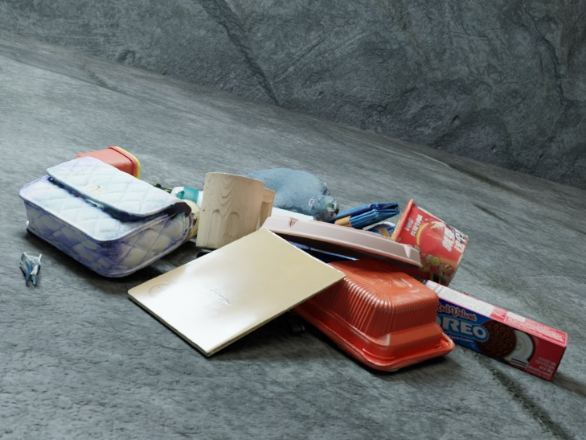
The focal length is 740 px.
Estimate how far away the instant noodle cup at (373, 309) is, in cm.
91.8
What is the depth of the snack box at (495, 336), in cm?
100.5
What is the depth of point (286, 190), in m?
1.243
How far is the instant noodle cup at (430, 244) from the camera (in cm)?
115.7
